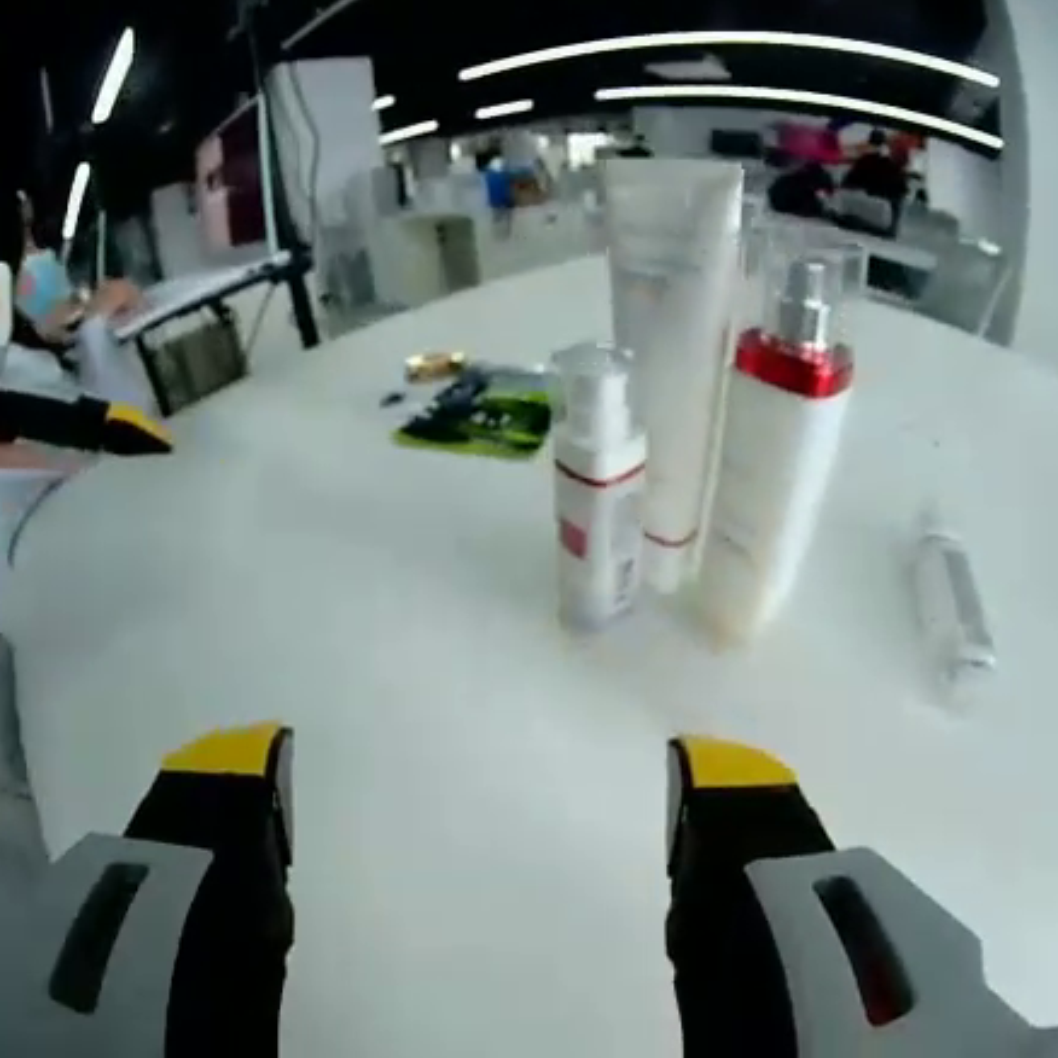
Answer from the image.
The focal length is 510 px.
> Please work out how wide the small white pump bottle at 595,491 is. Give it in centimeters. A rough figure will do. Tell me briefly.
The small white pump bottle at 595,491 measures 3 cm across.
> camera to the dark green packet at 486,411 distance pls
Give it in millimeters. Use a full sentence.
The depth of the dark green packet at 486,411 is 402 mm.
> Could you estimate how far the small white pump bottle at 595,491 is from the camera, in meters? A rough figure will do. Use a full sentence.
The z-distance from the camera to the small white pump bottle at 595,491 is 0.17 m.
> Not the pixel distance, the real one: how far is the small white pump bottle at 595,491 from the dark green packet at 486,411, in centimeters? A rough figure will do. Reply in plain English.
Straight-line distance, the small white pump bottle at 595,491 to the dark green packet at 486,411: 24 cm.
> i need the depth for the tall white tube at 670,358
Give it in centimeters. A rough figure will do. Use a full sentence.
The range from the camera to the tall white tube at 670,358 is 17 cm.
